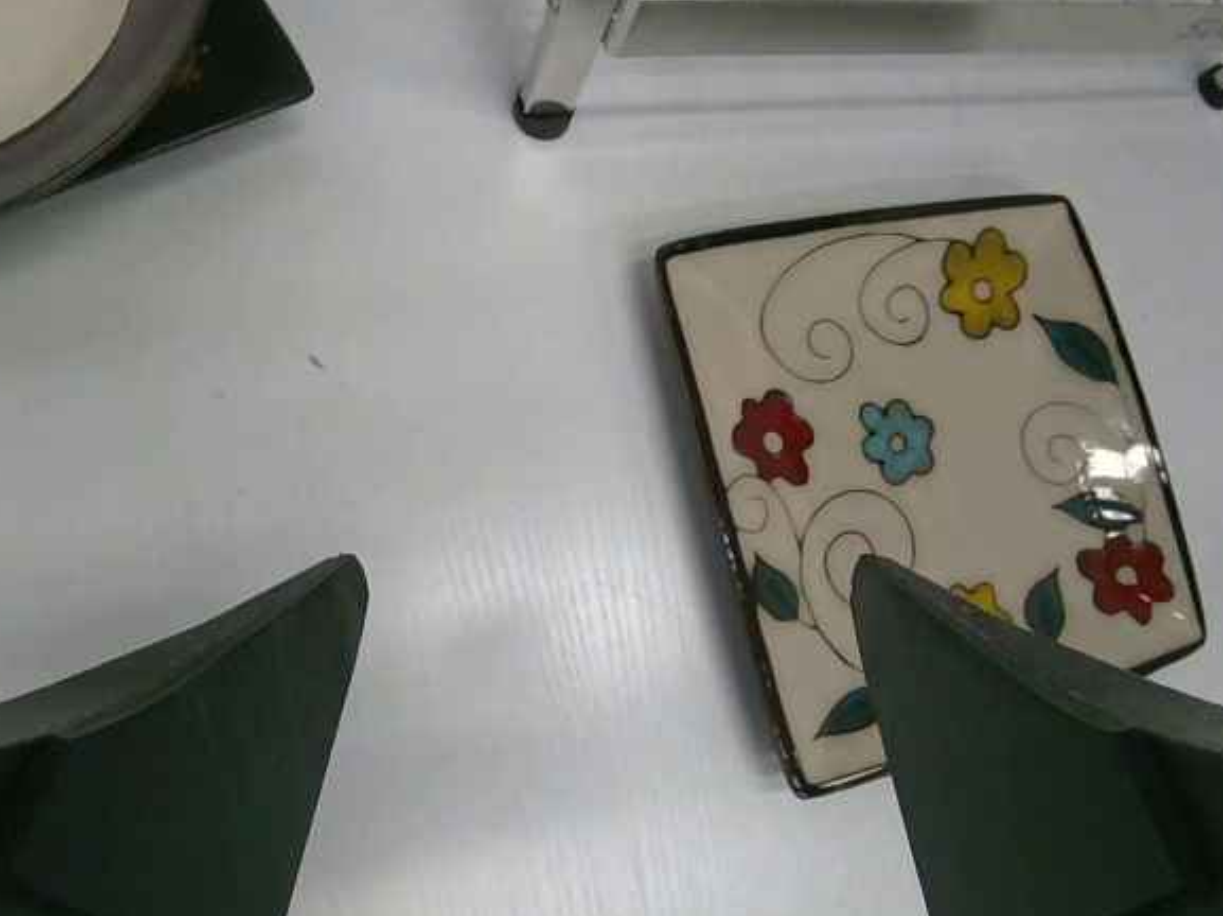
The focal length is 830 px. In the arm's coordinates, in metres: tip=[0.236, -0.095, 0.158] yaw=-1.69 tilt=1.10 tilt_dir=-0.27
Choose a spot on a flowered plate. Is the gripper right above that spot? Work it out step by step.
Flowered plate: at (914, 386)
Spot straight below the gripper: (497, 608)
Offset right in the image ≈ 0.170 m
Offset up in the image ≈ 0.091 m
Image right, in the arm's axes = (cos(yaw), sin(yaw)) = (cos(-1.69), sin(-1.69)) = (-0.119, -0.993)
Image up, in the arm's axes = (-sin(yaw), cos(yaw)) = (0.993, -0.119)
Move = offset right * image right + offset up * image up = 0.170 * (-0.119, -0.993) + 0.091 * (0.993, -0.119) = (0.070, -0.180) m
Goal = tip + move = (0.236, -0.095) + (0.070, -0.180) = (0.306, -0.275) m
Length of the move = sqrt(0.070^2 + (-0.180)^2) = 0.193 m
Lined up (within 0.02 m)? 0.193 >= 0.02, so no
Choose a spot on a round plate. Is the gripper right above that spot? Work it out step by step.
Round plate: at (20, 170)
Spot straight below the gripper: (497, 608)
Offset right in the image ≈ -0.143 m
Offset up in the image ≈ 0.119 m
Image right, in the arm's axes = (cos(yaw), sin(yaw)) = (cos(-1.69), sin(-1.69)) = (-0.119, -0.993)
Image up, in the arm's axes = (-sin(yaw), cos(yaw)) = (0.993, -0.119)
Move = offset right * image right + offset up * image up = -0.143 * (-0.119, -0.993) + 0.119 * (0.993, -0.119) = (0.135, 0.128) m
Goal = tip + move = (0.236, -0.095) + (0.135, 0.128) = (0.371, 0.033) m
Length of the move = sqrt(0.135^2 + 0.128^2) = 0.186 m
Lined up (within 0.02 m)? 0.186 >= 0.02, so no
